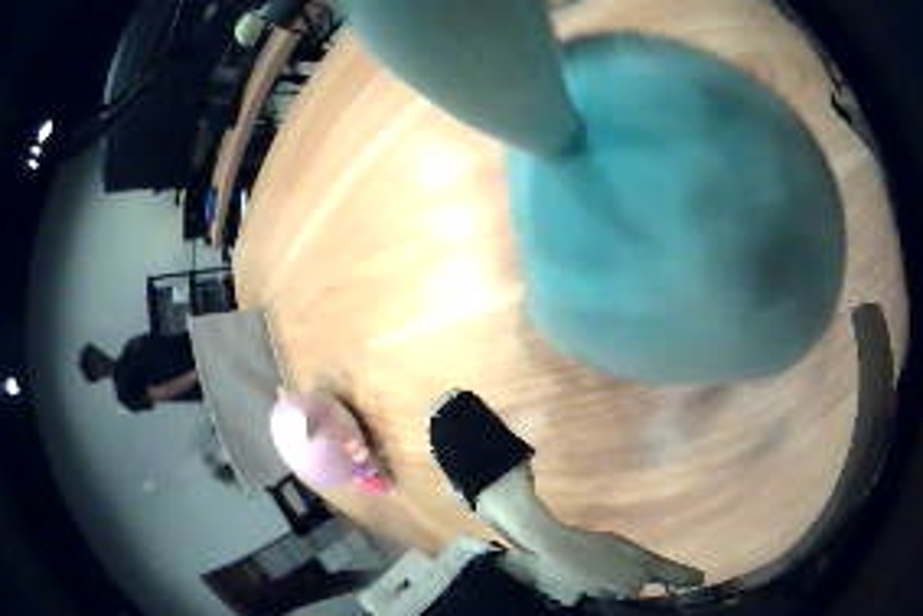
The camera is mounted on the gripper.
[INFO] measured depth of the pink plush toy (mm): 202
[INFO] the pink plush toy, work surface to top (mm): 87
